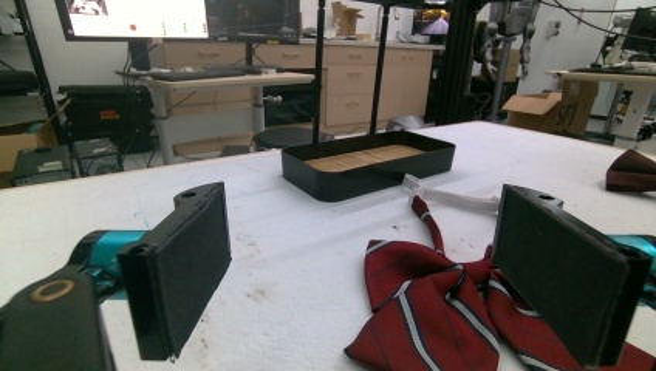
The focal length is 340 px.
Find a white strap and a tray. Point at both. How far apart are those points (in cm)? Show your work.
White strap: pixel (486, 204), depth ≈ 31.4 cm
Tray: pixel (328, 173), depth ≈ 30.9 cm
Gap across the image ≈ 15.1 cm
Depth gap = 31.4 − 30.9 = 0.5 cm
Distance = √(gap across the image² + depth gap²) = √(15.1² + 0.5²) = 15.1 cm
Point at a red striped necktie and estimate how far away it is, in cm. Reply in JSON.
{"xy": [433, 328], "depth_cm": 16.7}
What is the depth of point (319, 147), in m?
0.408
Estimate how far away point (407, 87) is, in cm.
350.4
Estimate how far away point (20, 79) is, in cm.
213.7
